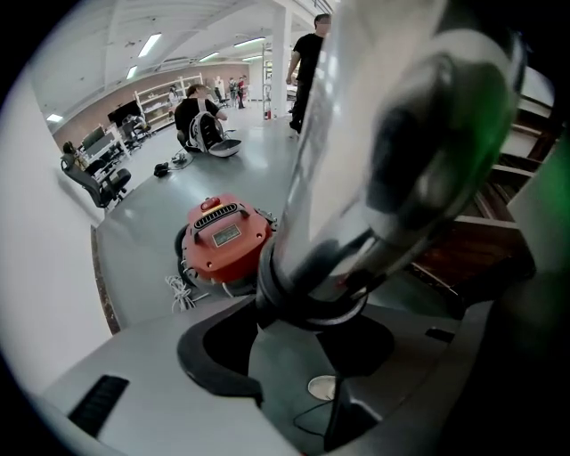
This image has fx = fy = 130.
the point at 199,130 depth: 1051 millimetres.
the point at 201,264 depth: 252 millimetres.
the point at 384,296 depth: 610 millimetres.
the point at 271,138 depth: 1626 millimetres.
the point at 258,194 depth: 961 millimetres.
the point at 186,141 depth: 1220 millimetres.
